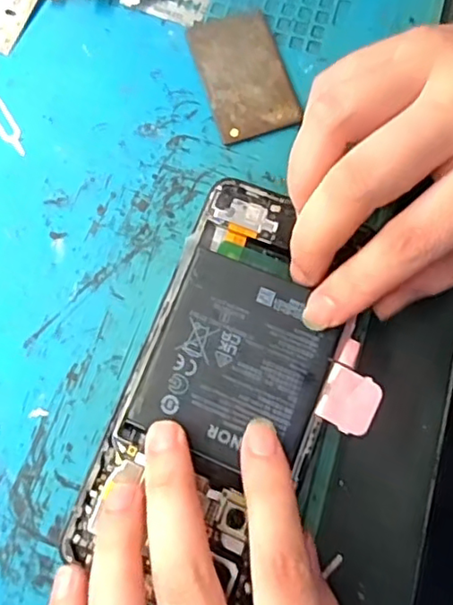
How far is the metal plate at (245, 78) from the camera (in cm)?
26.4
